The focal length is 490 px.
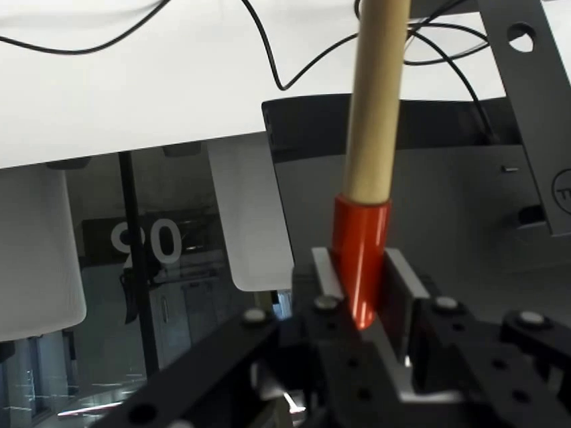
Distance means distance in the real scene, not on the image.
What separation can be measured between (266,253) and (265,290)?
113 millimetres

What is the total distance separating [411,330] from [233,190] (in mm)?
1378

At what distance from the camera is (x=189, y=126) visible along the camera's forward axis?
1044mm

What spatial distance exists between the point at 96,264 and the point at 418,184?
473.0cm

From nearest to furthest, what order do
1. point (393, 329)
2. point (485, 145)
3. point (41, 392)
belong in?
point (393, 329) < point (485, 145) < point (41, 392)

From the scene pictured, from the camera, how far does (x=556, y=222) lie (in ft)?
1.81

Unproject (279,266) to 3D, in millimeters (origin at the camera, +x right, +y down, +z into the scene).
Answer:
(-18, 160, 1497)

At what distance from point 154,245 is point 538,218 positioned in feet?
15.73

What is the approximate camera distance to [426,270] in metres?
0.57

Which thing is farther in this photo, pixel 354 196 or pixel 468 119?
pixel 468 119

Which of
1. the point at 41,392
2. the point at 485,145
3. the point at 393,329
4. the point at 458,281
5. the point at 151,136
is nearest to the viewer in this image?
the point at 393,329

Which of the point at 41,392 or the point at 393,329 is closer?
the point at 393,329

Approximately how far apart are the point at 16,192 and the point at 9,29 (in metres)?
0.89

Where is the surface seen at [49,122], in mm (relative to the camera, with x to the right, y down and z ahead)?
(-435, -169, 893)

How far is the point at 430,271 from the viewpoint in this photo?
568 mm

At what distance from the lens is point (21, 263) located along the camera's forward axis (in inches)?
54.23

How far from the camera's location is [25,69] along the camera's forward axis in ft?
2.31

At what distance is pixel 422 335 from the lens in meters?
0.13

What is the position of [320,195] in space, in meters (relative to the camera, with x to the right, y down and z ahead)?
(0.039, -0.020, 0.553)

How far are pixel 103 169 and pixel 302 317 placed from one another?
401.7 cm

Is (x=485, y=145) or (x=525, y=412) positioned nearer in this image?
(x=525, y=412)

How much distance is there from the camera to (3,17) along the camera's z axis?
0.58 meters

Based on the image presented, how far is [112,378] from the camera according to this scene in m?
4.79
